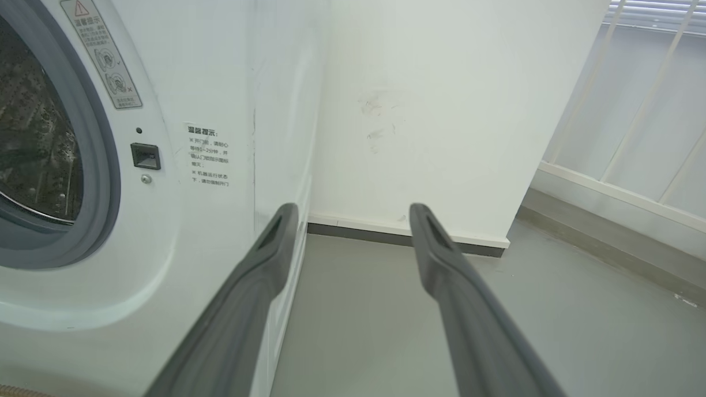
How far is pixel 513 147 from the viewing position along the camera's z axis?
2.829ft

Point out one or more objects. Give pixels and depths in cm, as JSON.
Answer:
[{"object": "white wall", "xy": [443, 106], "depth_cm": 81.4}]

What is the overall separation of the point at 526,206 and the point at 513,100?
0.731 metres

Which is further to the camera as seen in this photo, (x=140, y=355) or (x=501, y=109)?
(x=501, y=109)

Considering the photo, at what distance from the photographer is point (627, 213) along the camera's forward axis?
128.9cm

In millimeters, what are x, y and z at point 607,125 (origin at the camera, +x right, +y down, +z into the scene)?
(1112, -319, 1211)

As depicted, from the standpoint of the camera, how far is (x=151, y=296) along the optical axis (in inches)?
11.77

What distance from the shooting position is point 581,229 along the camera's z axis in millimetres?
1225

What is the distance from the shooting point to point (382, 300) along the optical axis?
0.786m

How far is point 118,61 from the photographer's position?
208mm

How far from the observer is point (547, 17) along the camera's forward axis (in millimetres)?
703

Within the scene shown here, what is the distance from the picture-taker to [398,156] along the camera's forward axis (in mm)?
885

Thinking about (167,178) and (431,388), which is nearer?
(167,178)

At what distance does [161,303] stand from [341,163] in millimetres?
665

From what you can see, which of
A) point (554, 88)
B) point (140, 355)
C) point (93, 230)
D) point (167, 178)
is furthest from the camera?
point (554, 88)

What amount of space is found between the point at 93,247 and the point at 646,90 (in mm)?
1740

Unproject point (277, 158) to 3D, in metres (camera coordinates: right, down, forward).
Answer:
(-0.084, -0.044, 0.313)

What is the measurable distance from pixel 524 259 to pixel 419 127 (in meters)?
0.658
